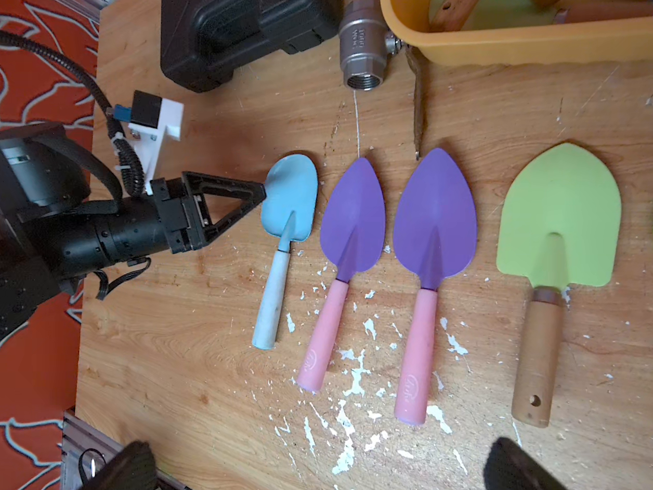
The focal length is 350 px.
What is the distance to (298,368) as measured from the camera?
14.98 inches

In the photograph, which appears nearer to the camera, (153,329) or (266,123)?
(266,123)

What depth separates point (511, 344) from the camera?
0.276 metres

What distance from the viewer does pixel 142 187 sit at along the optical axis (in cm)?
33.3

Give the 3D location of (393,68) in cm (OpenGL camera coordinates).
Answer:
(6.5, 15.9, -34.7)

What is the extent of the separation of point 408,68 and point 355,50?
0.055 meters

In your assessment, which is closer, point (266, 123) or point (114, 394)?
point (266, 123)

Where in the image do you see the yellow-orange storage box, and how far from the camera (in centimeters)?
[589,36], 20.8 centimeters

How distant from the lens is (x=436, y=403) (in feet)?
0.991

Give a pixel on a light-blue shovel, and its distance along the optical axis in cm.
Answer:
(290, 198), 39.4 cm

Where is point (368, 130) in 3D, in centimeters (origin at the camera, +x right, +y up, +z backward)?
(4.2, 10.7, -35.6)

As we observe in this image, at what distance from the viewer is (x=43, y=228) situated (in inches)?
11.44

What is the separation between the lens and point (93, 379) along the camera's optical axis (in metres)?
0.600

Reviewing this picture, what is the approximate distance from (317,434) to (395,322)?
144 mm

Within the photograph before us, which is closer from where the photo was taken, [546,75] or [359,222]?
[546,75]

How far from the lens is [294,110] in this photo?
408 mm

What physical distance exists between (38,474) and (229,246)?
58.8 centimetres

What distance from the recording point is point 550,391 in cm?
23.7

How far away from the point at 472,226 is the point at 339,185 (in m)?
0.132
